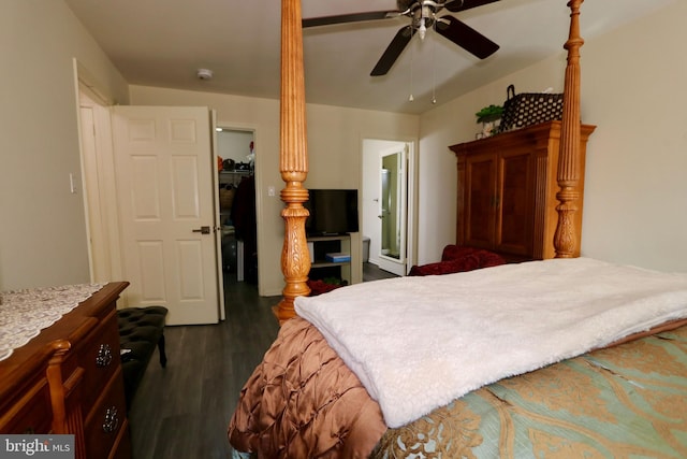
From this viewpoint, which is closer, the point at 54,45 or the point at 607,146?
the point at 54,45

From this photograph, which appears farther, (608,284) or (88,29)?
(88,29)

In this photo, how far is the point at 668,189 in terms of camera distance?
2.03 metres

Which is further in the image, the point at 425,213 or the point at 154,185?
the point at 425,213

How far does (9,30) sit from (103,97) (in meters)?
1.29

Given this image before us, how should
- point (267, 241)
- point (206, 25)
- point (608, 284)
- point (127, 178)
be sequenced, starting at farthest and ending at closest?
point (267, 241), point (127, 178), point (206, 25), point (608, 284)

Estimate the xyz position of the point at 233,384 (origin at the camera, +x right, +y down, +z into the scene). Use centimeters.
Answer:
(-72, 102, 204)

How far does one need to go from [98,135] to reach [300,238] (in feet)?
8.77

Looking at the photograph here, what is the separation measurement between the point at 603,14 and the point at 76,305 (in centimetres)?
336

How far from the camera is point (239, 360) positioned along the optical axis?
234cm

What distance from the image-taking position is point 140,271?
2.89m

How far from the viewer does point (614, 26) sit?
2262 mm

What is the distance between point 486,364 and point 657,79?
2.68 m

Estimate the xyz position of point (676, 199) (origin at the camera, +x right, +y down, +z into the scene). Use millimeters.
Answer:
(2146, -194, 1991)

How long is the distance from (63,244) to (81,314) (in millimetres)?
1215

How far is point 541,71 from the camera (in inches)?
110

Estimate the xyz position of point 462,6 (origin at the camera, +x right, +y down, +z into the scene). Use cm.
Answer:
(60, -112, 156)

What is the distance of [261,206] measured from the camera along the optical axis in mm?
3803

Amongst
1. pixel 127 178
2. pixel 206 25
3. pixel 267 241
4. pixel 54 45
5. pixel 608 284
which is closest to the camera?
pixel 608 284

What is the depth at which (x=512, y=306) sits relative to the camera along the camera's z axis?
85 cm

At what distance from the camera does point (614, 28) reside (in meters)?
2.28

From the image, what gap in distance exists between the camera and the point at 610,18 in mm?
2182

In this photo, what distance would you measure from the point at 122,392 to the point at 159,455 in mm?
451
